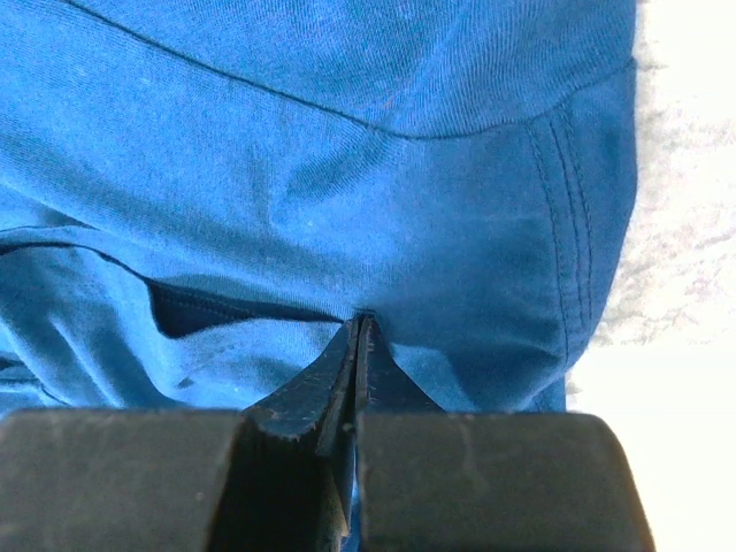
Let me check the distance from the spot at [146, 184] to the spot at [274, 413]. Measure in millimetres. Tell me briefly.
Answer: ~92mm
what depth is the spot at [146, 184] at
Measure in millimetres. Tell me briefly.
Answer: Roughly 133mm from the viewpoint.
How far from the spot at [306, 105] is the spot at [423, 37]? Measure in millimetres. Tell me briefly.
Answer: It's about 33mm.
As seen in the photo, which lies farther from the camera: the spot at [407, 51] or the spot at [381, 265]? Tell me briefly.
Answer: The spot at [381, 265] is farther.
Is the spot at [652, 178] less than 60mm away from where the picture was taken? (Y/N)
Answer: N
